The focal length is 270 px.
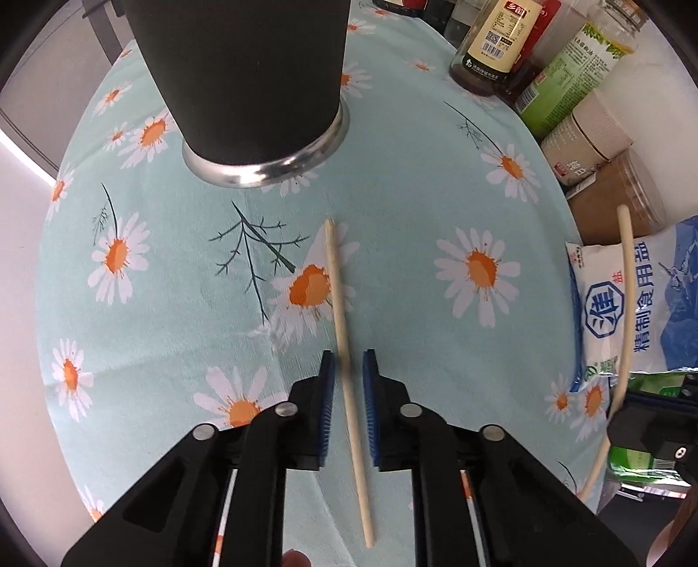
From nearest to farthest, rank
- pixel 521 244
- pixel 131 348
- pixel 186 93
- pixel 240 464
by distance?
pixel 240 464 < pixel 186 93 < pixel 131 348 < pixel 521 244

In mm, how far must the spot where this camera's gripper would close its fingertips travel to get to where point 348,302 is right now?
30

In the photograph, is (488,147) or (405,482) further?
(488,147)

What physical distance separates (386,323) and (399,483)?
0.091 meters

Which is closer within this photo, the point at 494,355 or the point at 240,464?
the point at 240,464

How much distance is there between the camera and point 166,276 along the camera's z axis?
0.417ft

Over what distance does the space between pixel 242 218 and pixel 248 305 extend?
4.9cm

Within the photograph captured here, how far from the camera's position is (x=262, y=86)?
86mm

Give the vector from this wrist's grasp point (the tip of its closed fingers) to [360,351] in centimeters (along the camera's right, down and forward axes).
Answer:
(0.5, -0.5, 0.0)

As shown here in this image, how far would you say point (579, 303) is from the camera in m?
0.145

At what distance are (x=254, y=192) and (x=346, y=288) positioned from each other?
7.7 centimetres

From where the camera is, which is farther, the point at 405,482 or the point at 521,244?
the point at 521,244

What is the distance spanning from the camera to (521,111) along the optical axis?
0.173 m

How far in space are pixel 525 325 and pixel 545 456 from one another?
0.103m

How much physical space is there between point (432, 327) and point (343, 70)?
0.216m

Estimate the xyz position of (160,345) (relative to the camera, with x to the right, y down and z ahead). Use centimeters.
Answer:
(-10.5, 3.0, 12.0)

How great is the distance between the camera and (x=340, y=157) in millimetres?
152

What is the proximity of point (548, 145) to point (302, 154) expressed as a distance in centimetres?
20.3

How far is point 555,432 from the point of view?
0.132 meters

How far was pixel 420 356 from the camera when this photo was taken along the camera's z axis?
133 millimetres

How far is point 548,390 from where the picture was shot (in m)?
0.137

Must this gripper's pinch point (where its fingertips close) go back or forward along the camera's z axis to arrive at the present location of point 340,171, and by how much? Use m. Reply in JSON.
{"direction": "forward", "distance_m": 0.019}

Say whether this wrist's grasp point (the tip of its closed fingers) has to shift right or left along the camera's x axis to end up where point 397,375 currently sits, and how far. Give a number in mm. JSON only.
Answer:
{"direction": "right", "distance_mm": 24}

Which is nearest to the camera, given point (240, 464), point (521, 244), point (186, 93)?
point (240, 464)

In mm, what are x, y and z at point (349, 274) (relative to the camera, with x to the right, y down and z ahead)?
(-1, -9, 138)

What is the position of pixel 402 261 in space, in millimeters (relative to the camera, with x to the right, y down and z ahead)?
(27, -16, 142)

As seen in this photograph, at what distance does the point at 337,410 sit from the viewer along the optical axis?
124mm
